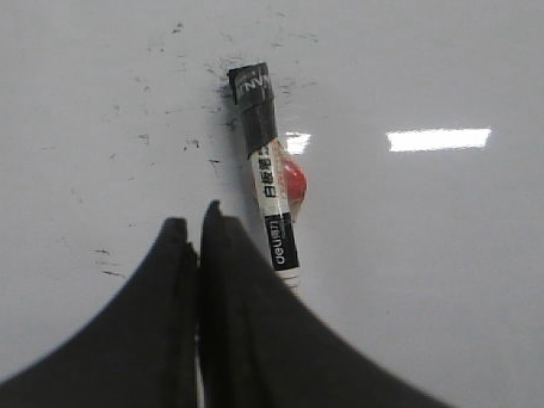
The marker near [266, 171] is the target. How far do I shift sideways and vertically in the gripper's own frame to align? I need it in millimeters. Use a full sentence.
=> To line the gripper up with the marker near [266, 171] in its own frame, it should move 35 mm to the right and 54 mm down.
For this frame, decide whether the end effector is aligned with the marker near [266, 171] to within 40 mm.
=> no
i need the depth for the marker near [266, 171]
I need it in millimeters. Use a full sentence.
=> Relative to the camera, the marker near [266, 171] sits at a depth of 302 mm.
